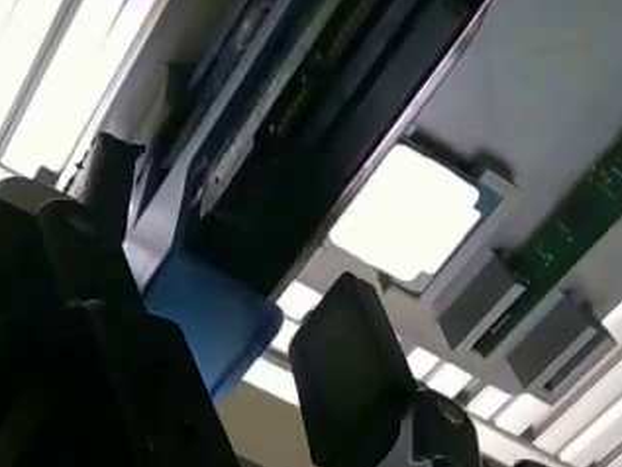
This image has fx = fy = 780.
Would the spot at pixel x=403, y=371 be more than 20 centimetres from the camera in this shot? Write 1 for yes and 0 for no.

0

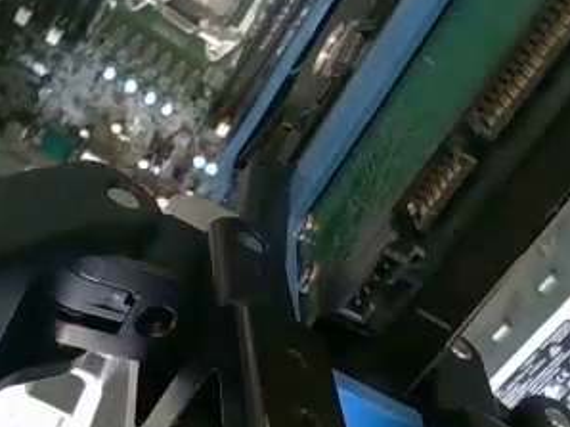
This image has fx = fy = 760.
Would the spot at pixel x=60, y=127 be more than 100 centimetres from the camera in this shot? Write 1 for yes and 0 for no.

0

